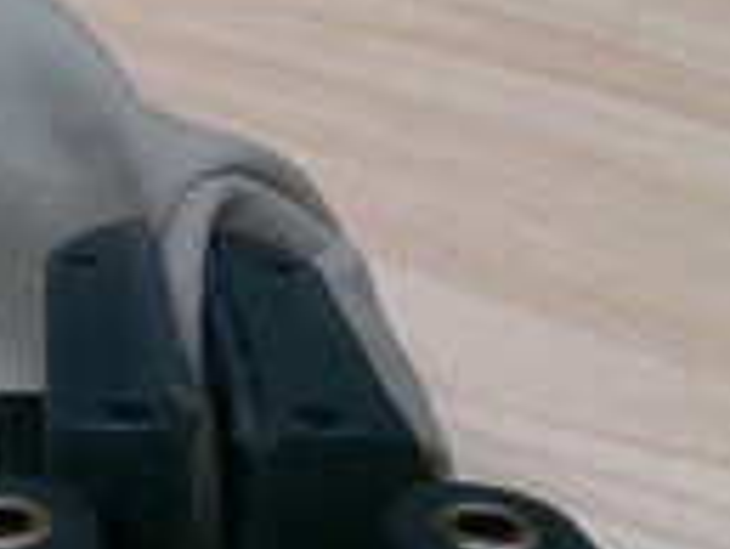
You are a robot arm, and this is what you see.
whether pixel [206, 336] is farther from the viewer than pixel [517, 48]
no
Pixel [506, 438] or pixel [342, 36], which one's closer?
pixel [506, 438]
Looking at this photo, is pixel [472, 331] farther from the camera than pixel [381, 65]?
no
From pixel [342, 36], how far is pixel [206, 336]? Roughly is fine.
15 cm
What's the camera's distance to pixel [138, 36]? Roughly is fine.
23 cm
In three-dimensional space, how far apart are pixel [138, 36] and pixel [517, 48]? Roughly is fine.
7 cm
